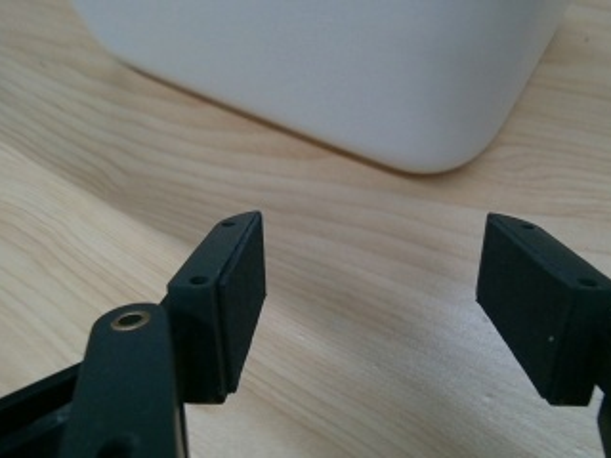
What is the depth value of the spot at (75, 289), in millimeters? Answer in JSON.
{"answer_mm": 188}
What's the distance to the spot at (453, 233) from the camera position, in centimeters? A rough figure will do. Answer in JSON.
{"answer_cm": 17}
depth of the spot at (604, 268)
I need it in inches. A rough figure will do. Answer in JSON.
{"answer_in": 6}
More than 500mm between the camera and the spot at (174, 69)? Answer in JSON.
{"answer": false}
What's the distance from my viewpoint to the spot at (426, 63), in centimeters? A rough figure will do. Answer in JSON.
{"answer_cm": 13}
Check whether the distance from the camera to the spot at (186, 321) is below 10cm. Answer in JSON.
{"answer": true}
